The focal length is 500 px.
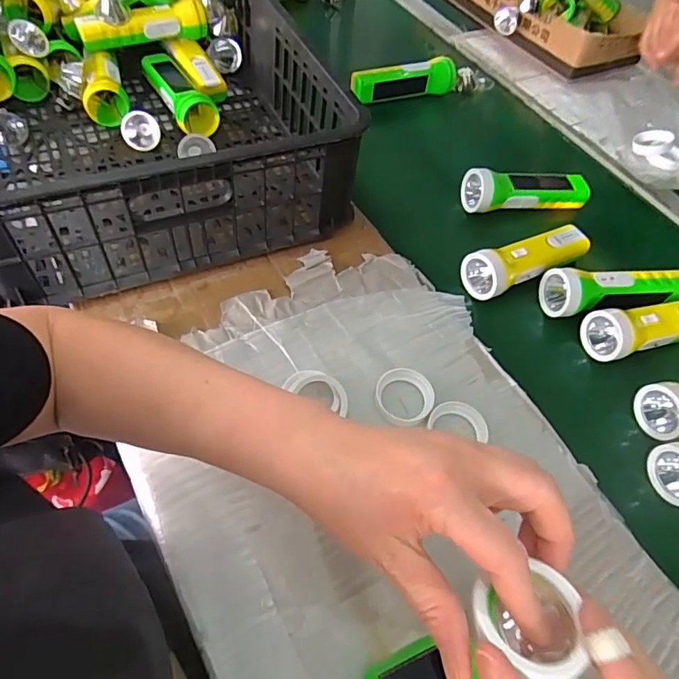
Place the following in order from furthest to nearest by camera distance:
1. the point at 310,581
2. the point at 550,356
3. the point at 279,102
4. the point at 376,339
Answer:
the point at 279,102, the point at 550,356, the point at 376,339, the point at 310,581

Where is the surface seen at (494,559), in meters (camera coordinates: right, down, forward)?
(0.067, 0.095, 0.217)

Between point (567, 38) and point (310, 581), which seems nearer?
point (310, 581)

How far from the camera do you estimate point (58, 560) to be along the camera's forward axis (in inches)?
8.79

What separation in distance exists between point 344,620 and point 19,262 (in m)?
0.385

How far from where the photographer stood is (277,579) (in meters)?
0.372

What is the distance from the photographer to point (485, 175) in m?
0.584

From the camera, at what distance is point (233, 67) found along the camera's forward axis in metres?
0.684

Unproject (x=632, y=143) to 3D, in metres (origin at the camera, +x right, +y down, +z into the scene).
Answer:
(0.390, -0.261, 0.670)

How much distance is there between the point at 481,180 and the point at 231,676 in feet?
1.764

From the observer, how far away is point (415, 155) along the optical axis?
0.800 metres

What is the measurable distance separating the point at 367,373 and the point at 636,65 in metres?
0.705

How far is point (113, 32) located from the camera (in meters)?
0.589

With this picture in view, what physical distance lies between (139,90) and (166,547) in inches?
22.32

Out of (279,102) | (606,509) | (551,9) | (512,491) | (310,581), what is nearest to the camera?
(512,491)

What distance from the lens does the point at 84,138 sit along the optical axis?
58.6 cm

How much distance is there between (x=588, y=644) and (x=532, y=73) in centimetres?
78.4

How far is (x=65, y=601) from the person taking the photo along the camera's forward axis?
0.210 metres

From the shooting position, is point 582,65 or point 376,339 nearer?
point 376,339

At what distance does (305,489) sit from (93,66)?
577mm

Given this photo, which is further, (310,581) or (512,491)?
(310,581)

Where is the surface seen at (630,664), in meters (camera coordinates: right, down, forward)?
(0.116, 0.130, 0.201)

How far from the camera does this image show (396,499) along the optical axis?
0.225m
